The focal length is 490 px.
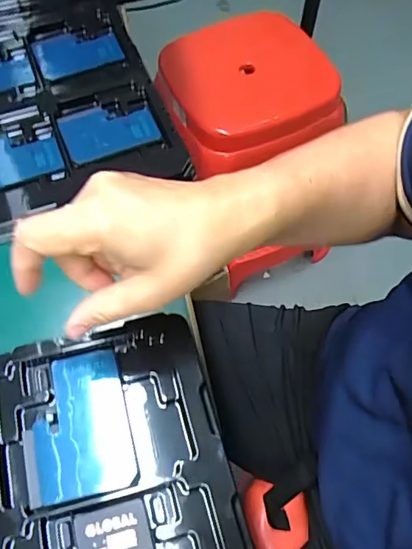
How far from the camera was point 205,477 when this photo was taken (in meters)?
0.28

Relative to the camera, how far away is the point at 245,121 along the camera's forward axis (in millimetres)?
1042

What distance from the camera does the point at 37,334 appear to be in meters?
0.39

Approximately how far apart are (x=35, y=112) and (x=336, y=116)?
59.9 centimetres

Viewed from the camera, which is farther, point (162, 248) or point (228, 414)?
point (228, 414)

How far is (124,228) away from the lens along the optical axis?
0.836ft

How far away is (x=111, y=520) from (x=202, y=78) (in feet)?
2.93

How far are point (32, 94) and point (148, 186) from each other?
0.33 metres

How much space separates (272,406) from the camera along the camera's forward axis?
1.832 feet

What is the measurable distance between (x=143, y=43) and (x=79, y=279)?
1.00 m

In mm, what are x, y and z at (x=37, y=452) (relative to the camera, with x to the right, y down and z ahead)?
(-105, 112, 294)

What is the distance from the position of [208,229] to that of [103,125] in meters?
0.28

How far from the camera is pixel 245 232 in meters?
0.28

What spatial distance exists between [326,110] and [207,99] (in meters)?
0.24

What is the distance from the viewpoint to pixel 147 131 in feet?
1.65

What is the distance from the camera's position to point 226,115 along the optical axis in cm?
102.9

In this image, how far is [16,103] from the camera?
521 mm

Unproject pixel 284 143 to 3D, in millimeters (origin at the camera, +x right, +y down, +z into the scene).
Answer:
(140, -231, 932)

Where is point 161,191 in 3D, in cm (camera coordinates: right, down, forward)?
(-2.5, -4.3, 27.0)
